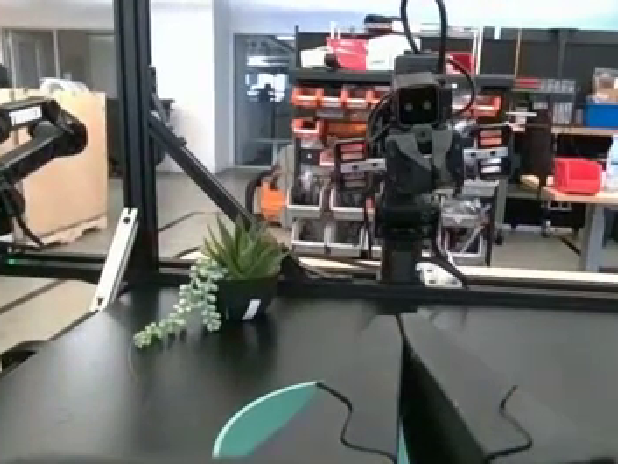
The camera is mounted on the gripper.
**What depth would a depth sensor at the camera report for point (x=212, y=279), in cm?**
64.3

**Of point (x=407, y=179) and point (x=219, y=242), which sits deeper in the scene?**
point (x=219, y=242)

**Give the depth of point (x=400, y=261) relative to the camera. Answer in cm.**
76.4

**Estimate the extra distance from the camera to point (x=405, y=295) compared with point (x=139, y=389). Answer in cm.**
24.1

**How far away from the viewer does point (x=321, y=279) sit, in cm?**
77.9

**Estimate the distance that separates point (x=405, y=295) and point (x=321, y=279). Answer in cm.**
11.6

